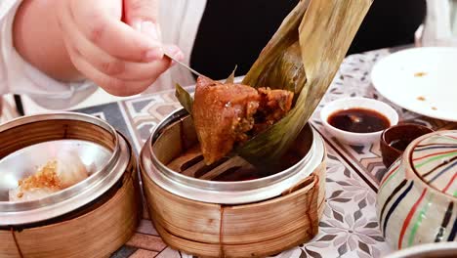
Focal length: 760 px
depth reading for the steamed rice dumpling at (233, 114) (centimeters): 61
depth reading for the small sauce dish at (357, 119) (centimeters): 78
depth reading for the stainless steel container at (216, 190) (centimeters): 59
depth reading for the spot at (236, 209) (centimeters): 59
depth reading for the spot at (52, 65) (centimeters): 80
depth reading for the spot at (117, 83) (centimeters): 66
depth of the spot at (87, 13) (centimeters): 62
